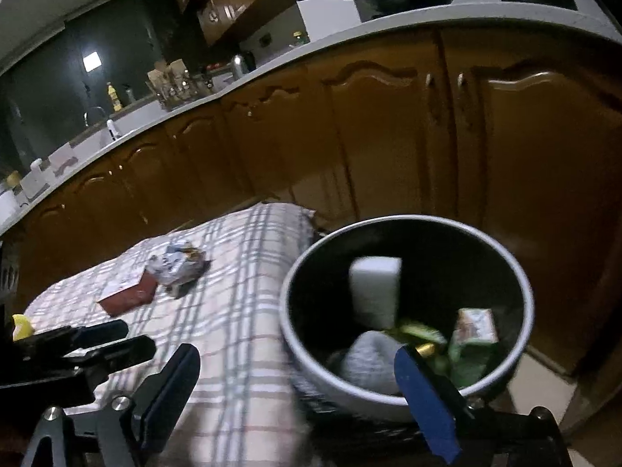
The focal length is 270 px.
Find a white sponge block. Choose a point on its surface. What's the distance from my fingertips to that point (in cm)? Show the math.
Where the fingertips would meet: pixel (296, 347), depth: about 12.9 cm
White sponge block: pixel (376, 289), depth: about 24.2 cm
Ahead = object depth - fingertip depth = 24.2 - 12.9 = 11.3 cm
Right of the fingertips: about 7.4 cm
Down from the fingertips: about -2.1 cm
Straight-line distance = sqrt(ahead^2 + right^2 + down^2) = sqrt(11.3^2 + 7.4^2 + (-2.1)^2) = 13.7 cm
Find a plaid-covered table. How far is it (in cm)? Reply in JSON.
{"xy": [236, 349], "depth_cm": 20.5}
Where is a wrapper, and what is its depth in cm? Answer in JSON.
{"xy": [176, 267], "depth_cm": 28.2}
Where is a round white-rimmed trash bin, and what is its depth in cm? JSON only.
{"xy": [515, 345], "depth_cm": 13.1}
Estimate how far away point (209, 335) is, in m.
0.229
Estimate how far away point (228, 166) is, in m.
1.395
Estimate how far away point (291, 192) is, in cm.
115.8
